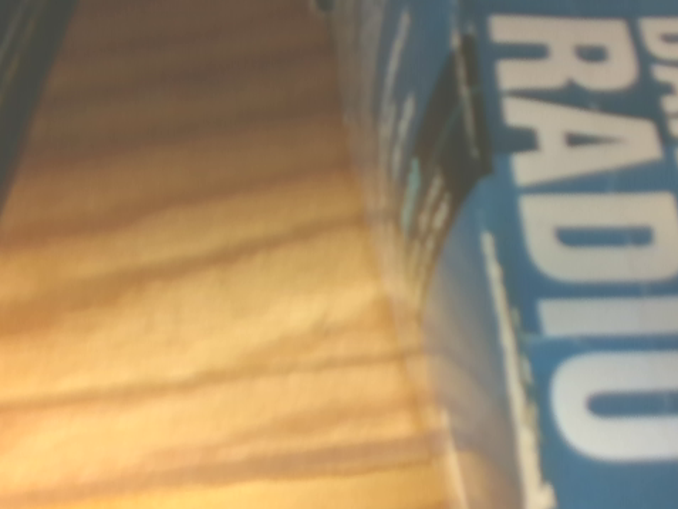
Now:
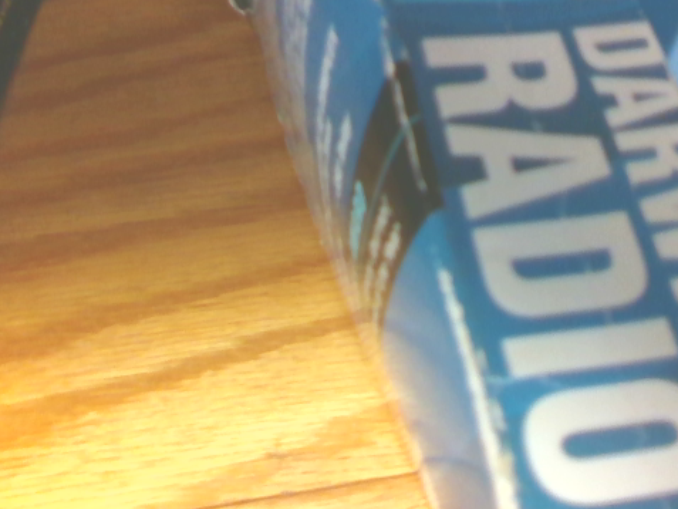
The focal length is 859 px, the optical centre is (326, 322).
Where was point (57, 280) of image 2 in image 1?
[126, 166]
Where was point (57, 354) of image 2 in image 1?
[126, 232]
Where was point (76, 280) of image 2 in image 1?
[142, 167]
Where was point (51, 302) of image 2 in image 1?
[120, 185]
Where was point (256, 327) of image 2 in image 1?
[307, 214]
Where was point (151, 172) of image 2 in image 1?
[212, 71]
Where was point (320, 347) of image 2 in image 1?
[365, 234]
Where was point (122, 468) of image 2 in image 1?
[185, 333]
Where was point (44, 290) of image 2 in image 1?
[114, 174]
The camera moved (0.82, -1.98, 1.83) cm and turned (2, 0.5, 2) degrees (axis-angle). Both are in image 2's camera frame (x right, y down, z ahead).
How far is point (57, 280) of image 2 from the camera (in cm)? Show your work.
In image 1: (126, 166)
Lens distortion: small
Without the rotation = (126, 166) rotated by (-2, -0.5, -2) degrees = (114, 204)
Shift in y = 204 − 280 = -76 px
Pixels from centre = 204 − 322 = -118 px
Depth = (focal length × move down − pixels from centre × move ahead) ÷ shift = (859 × (-1.98) − (-118) × 1.83) ÷ (-76) = (-1700.82 − (-215.94)) ÷ (-76) = -1484.88 ÷ (-76) = 19.5 cm
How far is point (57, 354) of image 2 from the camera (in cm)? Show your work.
In image 1: (126, 232)
Lens distortion: small
Without the rotation = (126, 232) rotated by (-2, -0.5, -2) degrees = (116, 269)
Shift in y = 269 − 354 = -85 px
Pixels from centre = 269 − 322 = -53 px
Depth = (focal length × move down − pixels from centre × move ahead) ÷ shift = (859 × (-1.98) − (-53) × 1.83) ÷ (-85) = (-1700.82 − (-96.99)) ÷ (-85) = -1603.83 ÷ (-85) = 18.9 cm
